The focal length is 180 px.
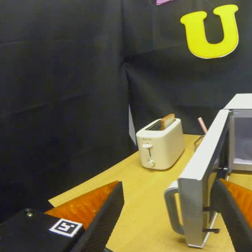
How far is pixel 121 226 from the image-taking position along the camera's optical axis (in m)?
0.405

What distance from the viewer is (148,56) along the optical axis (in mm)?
1015

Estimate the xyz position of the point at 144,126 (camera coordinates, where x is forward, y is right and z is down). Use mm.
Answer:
(1205, 120, 0)

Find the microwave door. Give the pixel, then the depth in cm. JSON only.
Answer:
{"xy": [198, 177], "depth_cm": 19.0}

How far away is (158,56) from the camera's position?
0.969 m

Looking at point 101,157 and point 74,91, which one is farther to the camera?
point 101,157

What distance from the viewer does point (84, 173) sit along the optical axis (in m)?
1.028

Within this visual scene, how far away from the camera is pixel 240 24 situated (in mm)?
576

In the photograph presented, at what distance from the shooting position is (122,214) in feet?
1.490

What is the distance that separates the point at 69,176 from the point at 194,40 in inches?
42.80

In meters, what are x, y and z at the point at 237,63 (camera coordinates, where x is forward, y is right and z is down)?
(0.665, 0.498, -0.332)

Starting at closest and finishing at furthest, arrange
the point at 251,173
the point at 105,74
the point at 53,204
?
1. the point at 251,173
2. the point at 53,204
3. the point at 105,74

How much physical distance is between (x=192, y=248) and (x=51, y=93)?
92.0cm

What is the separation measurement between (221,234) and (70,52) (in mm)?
1085

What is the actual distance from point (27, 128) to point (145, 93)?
734mm

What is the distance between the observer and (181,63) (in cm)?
88.2

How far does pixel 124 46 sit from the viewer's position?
1.118 metres

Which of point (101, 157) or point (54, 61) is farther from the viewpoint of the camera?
point (101, 157)
